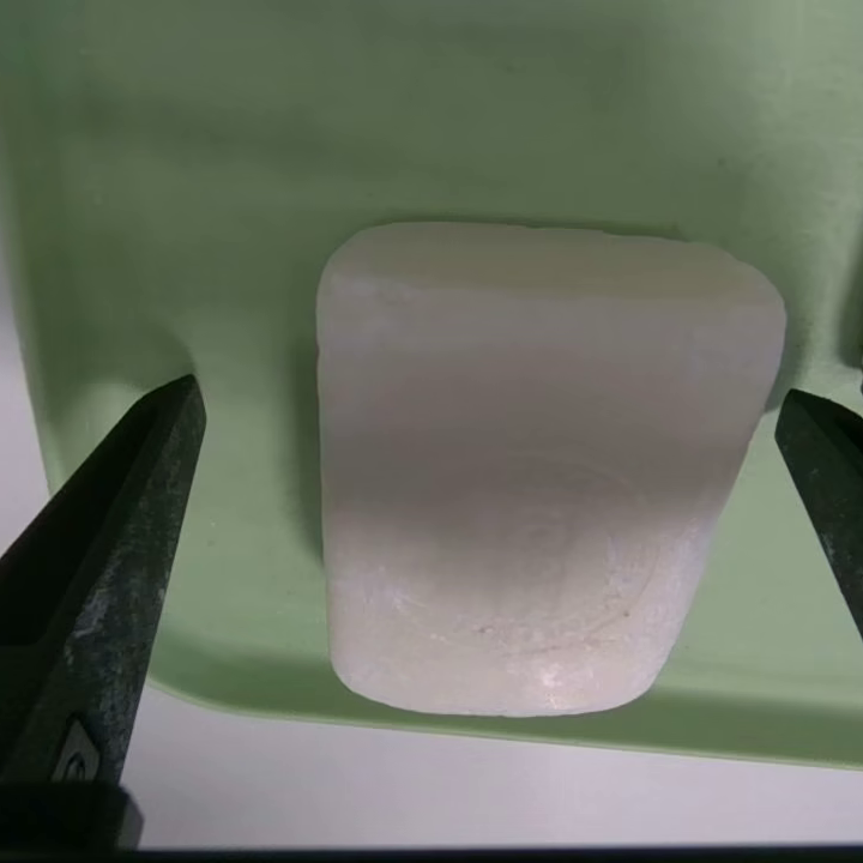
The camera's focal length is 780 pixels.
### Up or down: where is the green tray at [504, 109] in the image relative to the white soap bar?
up

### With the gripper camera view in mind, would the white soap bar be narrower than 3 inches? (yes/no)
Yes

